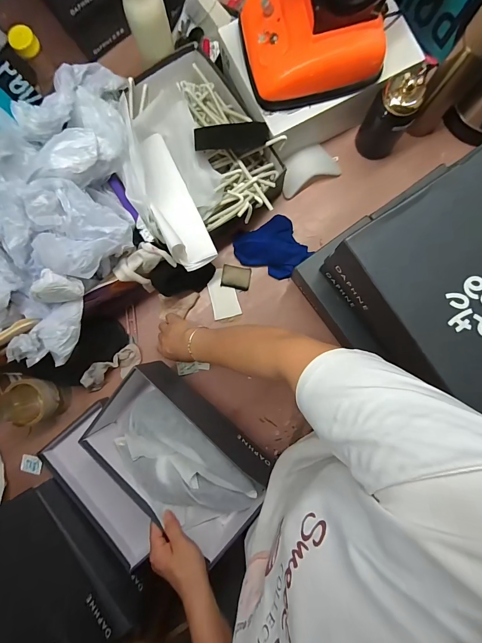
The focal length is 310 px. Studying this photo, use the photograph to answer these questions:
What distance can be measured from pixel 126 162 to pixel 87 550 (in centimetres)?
67.5

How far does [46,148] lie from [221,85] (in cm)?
35.2

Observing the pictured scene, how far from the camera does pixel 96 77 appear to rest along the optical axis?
0.52 metres

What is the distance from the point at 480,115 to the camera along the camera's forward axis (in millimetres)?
587

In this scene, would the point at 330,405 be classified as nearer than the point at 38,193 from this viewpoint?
Yes

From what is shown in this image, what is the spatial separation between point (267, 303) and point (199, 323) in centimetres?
14.8

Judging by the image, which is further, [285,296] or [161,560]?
[285,296]

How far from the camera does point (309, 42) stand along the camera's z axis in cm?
45.9

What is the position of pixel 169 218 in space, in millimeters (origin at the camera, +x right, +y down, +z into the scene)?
(-123, -177, 526)

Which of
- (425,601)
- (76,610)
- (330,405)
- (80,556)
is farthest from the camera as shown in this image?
(80,556)

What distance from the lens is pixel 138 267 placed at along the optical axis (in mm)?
517

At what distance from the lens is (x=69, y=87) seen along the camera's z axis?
451 mm

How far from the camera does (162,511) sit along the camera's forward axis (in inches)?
19.73

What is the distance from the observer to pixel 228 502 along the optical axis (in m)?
0.49

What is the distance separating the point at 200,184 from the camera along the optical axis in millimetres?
525

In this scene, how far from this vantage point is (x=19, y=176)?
1.509 feet

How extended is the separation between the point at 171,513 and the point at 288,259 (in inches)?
19.68

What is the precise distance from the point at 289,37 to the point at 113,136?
0.31 m

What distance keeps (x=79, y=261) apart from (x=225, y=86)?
1.437 feet

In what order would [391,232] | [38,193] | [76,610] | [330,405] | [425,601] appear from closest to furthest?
1. [425,601]
2. [330,405]
3. [391,232]
4. [38,193]
5. [76,610]

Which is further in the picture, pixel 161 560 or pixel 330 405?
pixel 161 560

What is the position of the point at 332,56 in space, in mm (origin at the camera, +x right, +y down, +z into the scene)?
(143, -413, 476)

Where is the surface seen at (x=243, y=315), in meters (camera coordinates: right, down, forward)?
(0.006, -0.012, 0.634)
